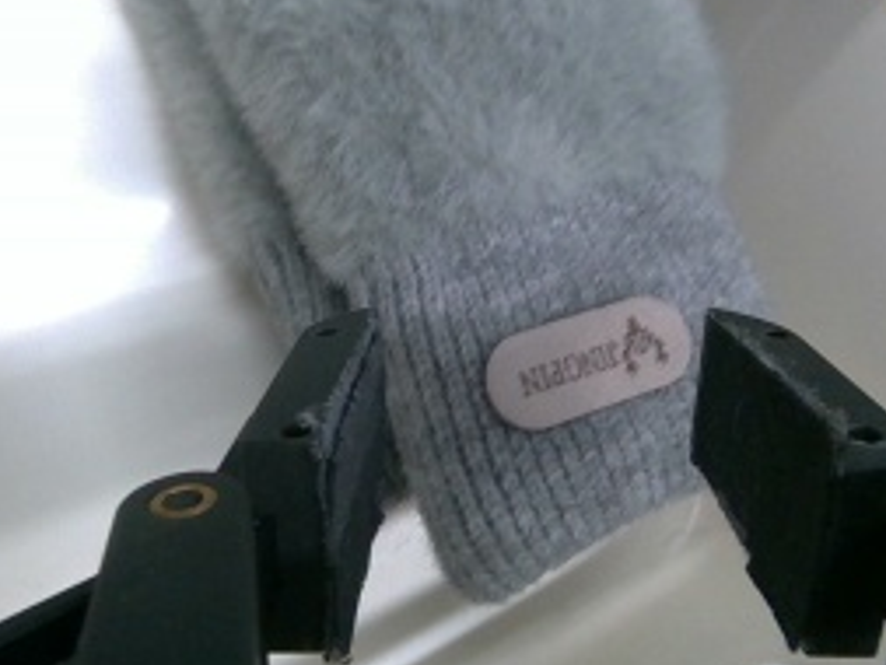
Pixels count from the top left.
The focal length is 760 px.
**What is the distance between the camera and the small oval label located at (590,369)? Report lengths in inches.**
5.6

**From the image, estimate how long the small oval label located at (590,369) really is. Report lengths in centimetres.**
4.1

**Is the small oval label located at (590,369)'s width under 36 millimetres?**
yep

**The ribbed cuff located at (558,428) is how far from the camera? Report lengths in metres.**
0.140

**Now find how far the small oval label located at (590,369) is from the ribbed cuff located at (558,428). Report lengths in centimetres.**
1.2

